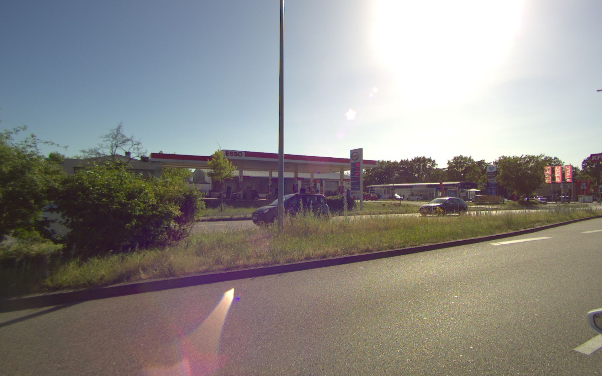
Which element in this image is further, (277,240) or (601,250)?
(601,250)

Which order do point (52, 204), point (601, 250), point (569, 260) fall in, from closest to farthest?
point (52, 204)
point (569, 260)
point (601, 250)

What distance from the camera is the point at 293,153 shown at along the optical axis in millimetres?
38892

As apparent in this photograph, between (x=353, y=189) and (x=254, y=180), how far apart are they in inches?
1222

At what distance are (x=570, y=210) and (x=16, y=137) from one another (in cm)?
2613

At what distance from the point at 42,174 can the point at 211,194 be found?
5031 cm

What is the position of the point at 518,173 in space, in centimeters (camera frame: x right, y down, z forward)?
(3547, -261, 5087)

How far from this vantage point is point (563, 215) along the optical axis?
54.9 feet

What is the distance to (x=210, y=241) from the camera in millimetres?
6771

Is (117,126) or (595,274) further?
(117,126)

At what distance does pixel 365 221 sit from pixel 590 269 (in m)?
5.45

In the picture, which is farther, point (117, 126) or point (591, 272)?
point (117, 126)

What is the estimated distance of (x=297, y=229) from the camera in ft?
28.1

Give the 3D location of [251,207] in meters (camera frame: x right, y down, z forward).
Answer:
(-4.51, 1.42, 26.81)

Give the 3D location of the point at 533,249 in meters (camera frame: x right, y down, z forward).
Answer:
(5.73, 1.43, 7.70)

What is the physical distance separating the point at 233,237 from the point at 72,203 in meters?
3.24

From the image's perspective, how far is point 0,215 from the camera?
488 cm

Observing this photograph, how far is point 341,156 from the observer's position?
4270 cm

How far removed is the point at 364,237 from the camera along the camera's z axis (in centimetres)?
768

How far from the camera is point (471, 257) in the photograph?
6752mm

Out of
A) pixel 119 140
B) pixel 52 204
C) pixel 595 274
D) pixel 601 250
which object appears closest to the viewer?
pixel 52 204

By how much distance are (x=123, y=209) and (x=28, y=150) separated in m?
1.64

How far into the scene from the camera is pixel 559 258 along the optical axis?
676cm
